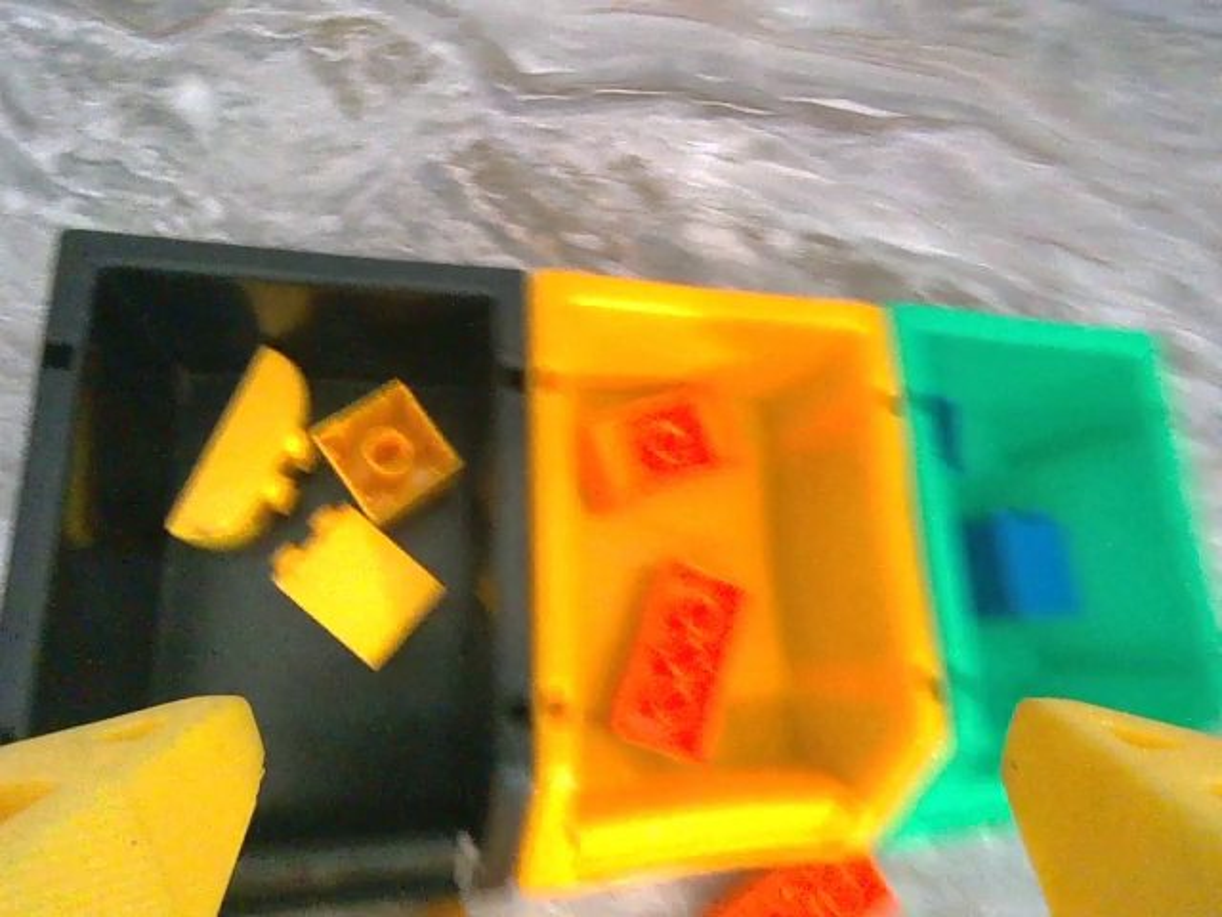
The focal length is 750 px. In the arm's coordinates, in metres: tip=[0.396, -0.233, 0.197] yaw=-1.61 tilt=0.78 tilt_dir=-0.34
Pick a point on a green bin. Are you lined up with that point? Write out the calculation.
Green bin: at (1087, 660)
Where the gripper would land if lowered vertically: (514, 709)
Gap right in the image ≈ 0.238 m
Gap up in the image ≈ 0.015 m
Image right, in the arm's axes = (cos(yaw), sin(yaw)) = (cos(-1.61), sin(-1.61)) = (-0.039, -0.999)
Image up, in the arm's axes = (-sin(yaw), cos(yaw)) = (0.999, -0.039)
Move = gap right × image right + gap up × image up = 0.238 × (-0.039, -0.999) + 0.015 × (0.999, -0.039) = (0.006, -0.238) m
Target = tip + move = (0.396, -0.233) + (0.006, -0.238) = (0.402, -0.471) m
Distance to move = √(0.006² + (-0.238)²) = 0.238 m
Lined up (within 0.02 m)? 0.238 ≥ 0.02, so no
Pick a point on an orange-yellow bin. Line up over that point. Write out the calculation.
Orange-yellow bin: at (554, 572)
Where the gripper would land if lowered vertically: (514, 709)
Gap right in the image ≈ 0.010 m
Gap up in the image ≈ 0.035 m
Image right, in the arm's axes = (cos(yaw), sin(yaw)) = (cos(-1.61), sin(-1.61)) = (-0.039, -0.999)
Image up, in the arm's axes = (-sin(yaw), cos(yaw)) = (0.999, -0.039)
Move = gap right × image right + gap up × image up = 0.010 × (-0.039, -0.999) + 0.035 × (0.999, -0.039) = (0.035, -0.011) m
Target = tip + move = (0.396, -0.233) + (0.035, -0.011) = (0.431, -0.244) m
Distance to move = √(0.035² + (-0.011)²) = 0.037 m
Lined up before moving (within 0.02 m)? 0.037 ≥ 0.02, so no
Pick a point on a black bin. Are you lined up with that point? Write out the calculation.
Black bin: at (113, 306)
Where the gripper would land if lowered vertically: (514, 709)
Gap right in the image ≈ -0.110 m
Gap up in the image ≈ 0.103 m
Image right, in the arm's axes = (cos(yaw), sin(yaw)) = (cos(-1.61), sin(-1.61)) = (-0.039, -0.999)
Image up, in the arm's axes = (-sin(yaw), cos(yaw)) = (0.999, -0.039)
Move = gap right × image right + gap up × image up = -0.110 × (-0.039, -0.999) + 0.103 × (0.999, -0.039) = (0.107, 0.106) m
Target = tip + move = (0.396, -0.233) + (0.107, 0.106) = (0.503, -0.127) m
Distance to move = √(0.107² + 0.106²) = 0.151 m
Lined up (within 0.02 m)? 0.151 ≥ 0.02, so no
